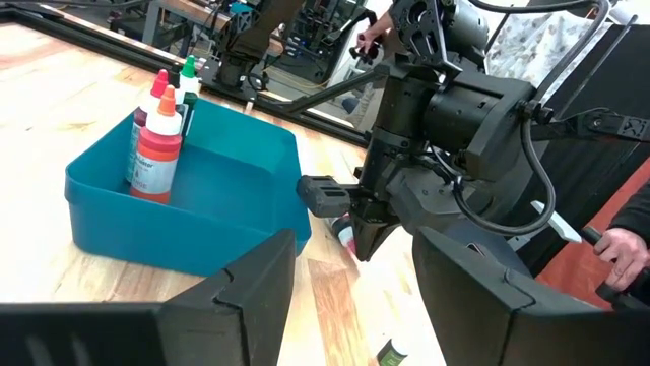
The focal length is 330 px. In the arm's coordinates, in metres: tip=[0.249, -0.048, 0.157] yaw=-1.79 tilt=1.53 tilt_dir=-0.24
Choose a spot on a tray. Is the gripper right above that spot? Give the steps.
Tray: at (234, 239)
Where the gripper would land: below the image
Gap right in the image ~ -0.046 m
Gap up in the image ~ 0.128 m
Image right, in the arm's axes = (cos(yaw), sin(yaw)) = (cos(-1.79), sin(-1.79)) = (-0.217, -0.976)
Image up, in the arm's axes = (-sin(yaw), cos(yaw)) = (0.976, -0.217)
Move = gap right * image right + gap up * image up = -0.046 * (-0.217, -0.976) + 0.128 * (0.976, -0.217) = (0.135, 0.017) m
Target = tip + move = (0.249, -0.048) + (0.135, 0.017) = (0.384, -0.031) m
Length of the move = sqrt(0.135**2 + 0.017**2) = 0.136 m
Lined up (within 0.02 m)? 0.136 >= 0.02, so no
